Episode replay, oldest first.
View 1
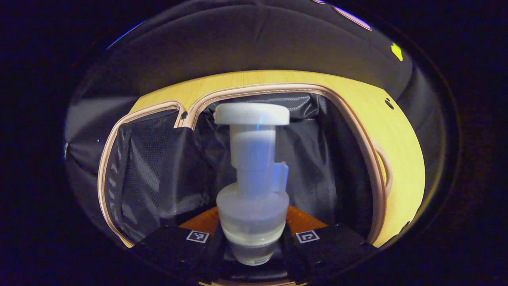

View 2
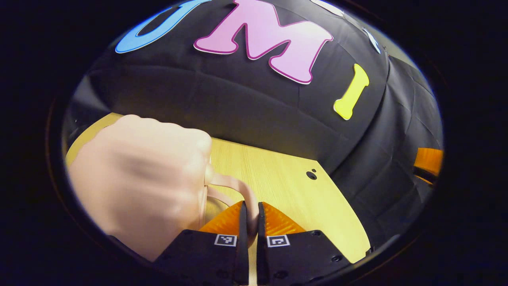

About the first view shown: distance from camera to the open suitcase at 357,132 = 5 inches
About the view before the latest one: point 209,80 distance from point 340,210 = 18 inches
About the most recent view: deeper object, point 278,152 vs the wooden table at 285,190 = point 278,152
